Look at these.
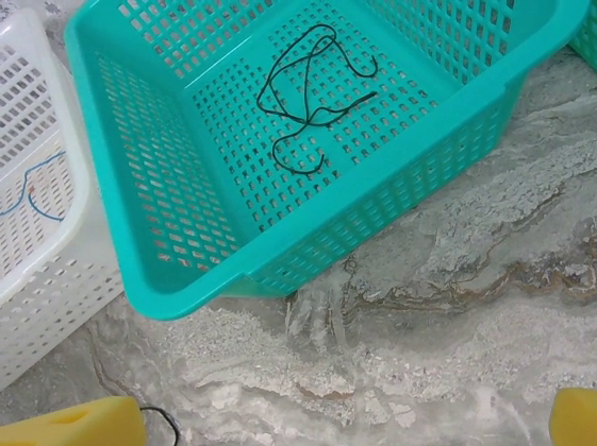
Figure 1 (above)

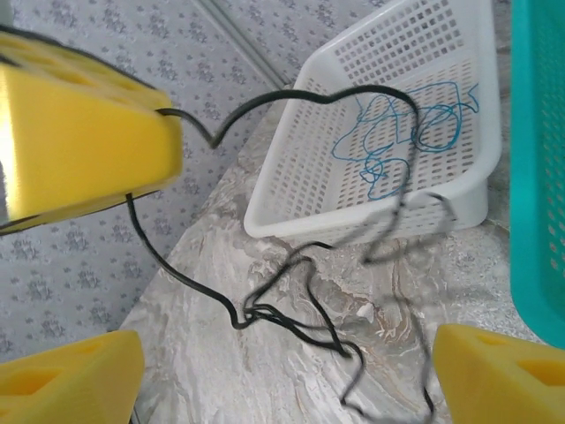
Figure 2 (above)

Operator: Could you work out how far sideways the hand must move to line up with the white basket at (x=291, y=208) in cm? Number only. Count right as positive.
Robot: 1.0
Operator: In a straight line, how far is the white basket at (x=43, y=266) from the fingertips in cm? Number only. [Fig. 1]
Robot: 25.5
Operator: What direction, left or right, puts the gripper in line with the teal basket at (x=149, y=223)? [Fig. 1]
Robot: left
